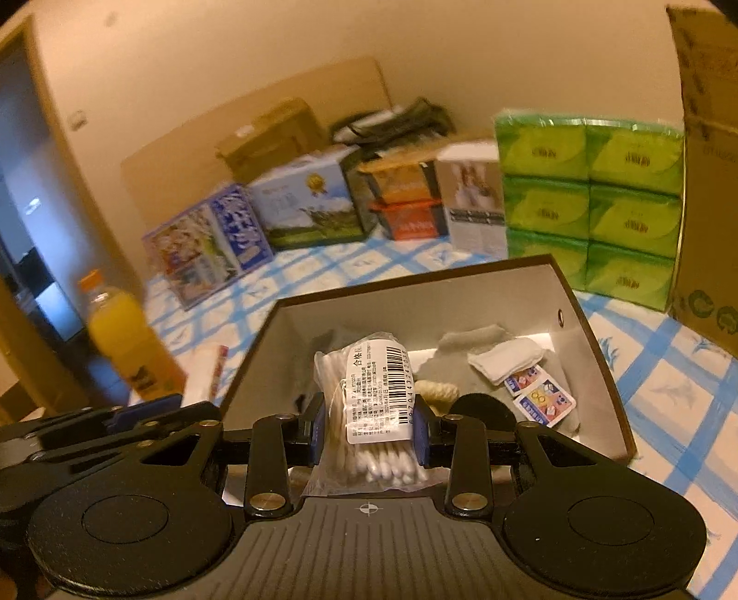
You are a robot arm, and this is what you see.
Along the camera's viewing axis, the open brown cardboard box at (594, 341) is 234 mm out.
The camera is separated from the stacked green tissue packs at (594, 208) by 364 mm.
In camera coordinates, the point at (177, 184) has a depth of 1296 mm.
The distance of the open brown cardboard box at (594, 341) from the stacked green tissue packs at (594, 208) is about 237 mm.
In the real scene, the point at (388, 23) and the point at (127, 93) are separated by 1245 mm, point to point.
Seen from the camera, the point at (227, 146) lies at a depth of 1215 mm.
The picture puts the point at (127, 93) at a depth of 1030 mm.
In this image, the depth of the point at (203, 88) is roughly 1189 mm.
